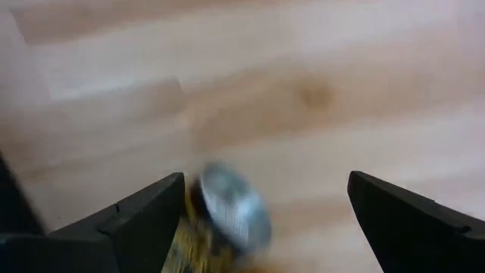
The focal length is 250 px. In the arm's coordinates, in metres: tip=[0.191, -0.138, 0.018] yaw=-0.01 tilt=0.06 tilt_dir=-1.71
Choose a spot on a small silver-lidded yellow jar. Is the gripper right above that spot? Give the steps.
Small silver-lidded yellow jar: pixel (228, 216)
Where the gripper would land: (263, 152)
Gap right in the image ≈ -0.020 m
Gap up in the image ≈ -0.031 m
Image right, in the arm's axes = (cos(yaw), sin(yaw)) = (cos(-0.01), sin(-0.01)) = (1.000, -0.010)
Image up, in the arm's axes = (-sin(yaw), cos(yaw)) = (0.010, 1.000)
Move = gap right × image right + gap up × image up = -0.020 × (1.000, -0.010) + (-0.031) × (0.010, 1.000) = (-0.020, -0.031) m
New position = tip + move = (0.191, -0.138) + (-0.020, -0.031) = (0.171, -0.169) m
Distance to move = √((-0.020)² + (-0.031)²) = 0.037 m
Lined up (within 0.02 m)? 0.037 ≥ 0.02, so no
